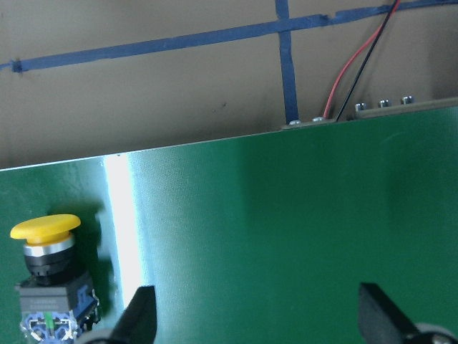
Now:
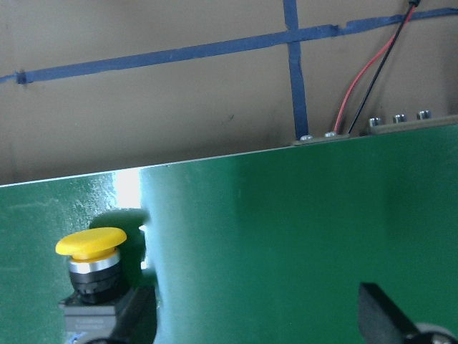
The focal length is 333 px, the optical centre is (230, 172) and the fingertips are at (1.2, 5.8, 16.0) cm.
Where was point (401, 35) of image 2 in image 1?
[388, 25]
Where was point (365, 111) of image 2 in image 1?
[353, 99]
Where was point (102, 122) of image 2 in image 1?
[97, 110]
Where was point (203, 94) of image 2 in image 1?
[196, 82]
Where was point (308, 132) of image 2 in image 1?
[298, 118]
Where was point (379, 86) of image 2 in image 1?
[367, 74]
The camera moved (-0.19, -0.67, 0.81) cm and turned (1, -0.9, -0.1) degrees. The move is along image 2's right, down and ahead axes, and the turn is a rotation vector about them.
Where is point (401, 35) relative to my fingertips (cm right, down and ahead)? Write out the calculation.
In image 1: (388, 25)
Lens distortion: small
Corrected for the turn = (388, 25) rotated by (-1, 0.9, 0.1) degrees = (393, 31)
Parallax in x = 393 - 401 = -8 px, too small to triangulate
Depth ≈ 25.7 cm
Right of the camera = (x - centre x) * depth / focal length = (401 - 230) * 25.7 / 333 = 13.2 cm
Down from the camera = (y - centre y) * depth / focal length = (35 - 172) * 25.7 / 333 = -10.6 cm
Offset = (right, down, depth) - fingertips = (13.2, -10.6, 25.7) - (1.2, 5.8, 16.0) = (12.0, -16.4, 9.7) cm
If I closed now, would that point be between the fingertips? no
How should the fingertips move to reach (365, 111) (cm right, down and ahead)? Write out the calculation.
In image 1: (353, 99)
Lens distortion: small
Corrected for the turn = (353, 99) rotated by (-1, 0.9, 0.1) degrees = (359, 105)
Parallax in x = 359 - 365 = -6 px, too small to triangulate
Depth ≈ 26.3 cm
Right of the camera = (x - centre x) * depth / focal length = (365 - 230) * 26.3 / 333 = 10.7 cm
Down from the camera = (y - centre y) * depth / focal length = (111 - 172) * 26.3 / 333 = -4.8 cm
Offset = (right, down, depth) - fingertips = (10.7, -4.8, 26.3) - (1.2, 5.8, 16.0) = (9.5, -10.6, 10.3) cm
If I closed now, would that point be between the fingertips? no
